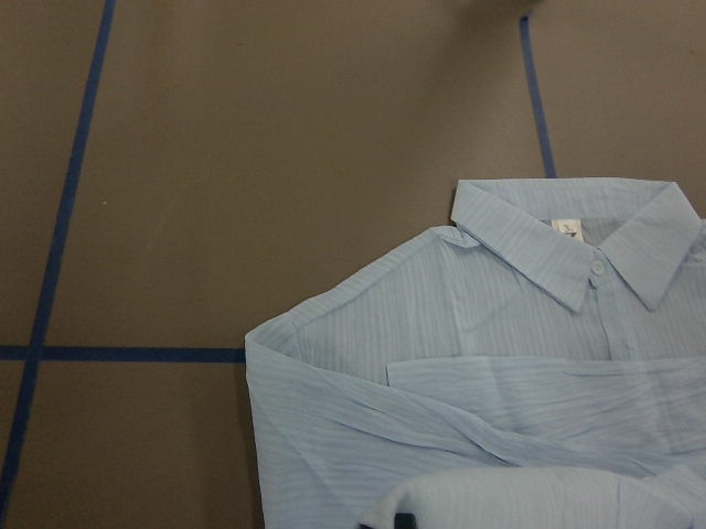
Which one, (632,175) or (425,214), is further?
(632,175)

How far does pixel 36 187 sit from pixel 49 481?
216 mm

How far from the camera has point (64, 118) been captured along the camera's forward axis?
420mm

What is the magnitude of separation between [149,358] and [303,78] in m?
0.27

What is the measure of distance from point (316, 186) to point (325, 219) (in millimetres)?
31

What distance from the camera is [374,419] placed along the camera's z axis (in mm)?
353

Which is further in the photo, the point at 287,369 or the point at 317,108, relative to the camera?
the point at 317,108

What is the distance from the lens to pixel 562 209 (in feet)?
1.44

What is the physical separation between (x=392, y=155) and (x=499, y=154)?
0.10m

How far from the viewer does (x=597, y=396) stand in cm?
37.6

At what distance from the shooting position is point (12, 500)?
12.38 inches

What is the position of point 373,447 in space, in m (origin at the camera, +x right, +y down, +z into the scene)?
(0.013, 0.122, 0.348)

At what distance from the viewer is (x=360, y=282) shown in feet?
1.29

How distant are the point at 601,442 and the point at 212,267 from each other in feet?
1.01

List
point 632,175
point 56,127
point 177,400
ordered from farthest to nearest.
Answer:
point 632,175
point 56,127
point 177,400

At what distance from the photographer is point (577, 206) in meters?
0.44

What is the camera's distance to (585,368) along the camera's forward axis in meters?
0.38

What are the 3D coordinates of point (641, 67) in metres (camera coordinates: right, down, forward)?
(0.289, -0.201, 0.512)

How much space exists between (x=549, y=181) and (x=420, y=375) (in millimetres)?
213

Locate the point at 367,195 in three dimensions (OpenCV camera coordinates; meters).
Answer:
(0.012, -0.059, 0.424)

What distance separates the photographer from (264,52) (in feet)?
1.53

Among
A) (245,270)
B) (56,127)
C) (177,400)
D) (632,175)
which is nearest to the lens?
(177,400)

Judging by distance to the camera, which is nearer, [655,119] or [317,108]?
[317,108]
